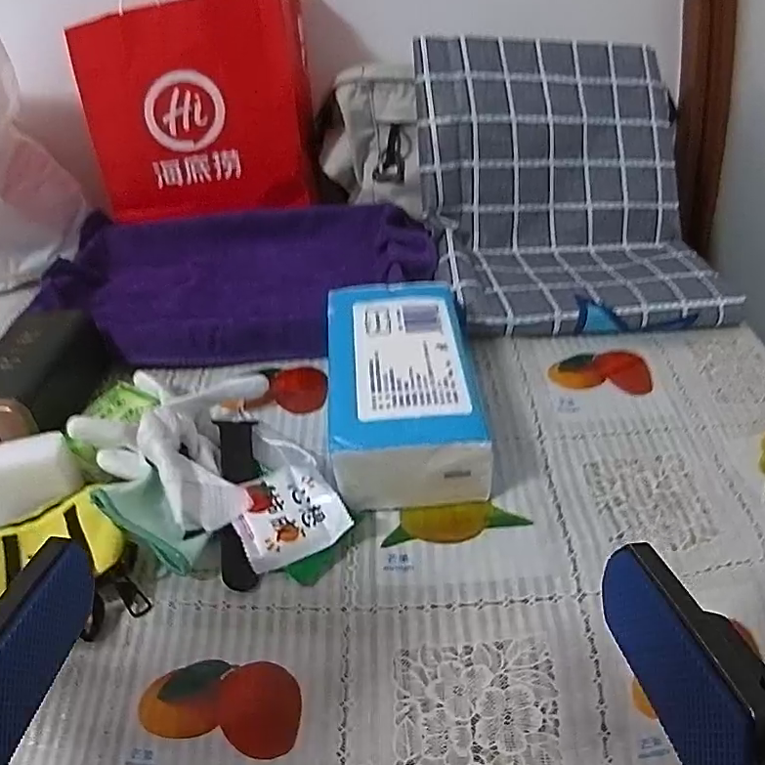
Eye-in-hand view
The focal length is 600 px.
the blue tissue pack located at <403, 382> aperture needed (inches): 3
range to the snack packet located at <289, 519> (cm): 33
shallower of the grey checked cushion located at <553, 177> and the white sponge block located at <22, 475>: white sponge block
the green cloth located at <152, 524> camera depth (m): 0.32
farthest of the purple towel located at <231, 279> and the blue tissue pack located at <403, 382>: purple towel
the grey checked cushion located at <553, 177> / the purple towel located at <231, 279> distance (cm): 33
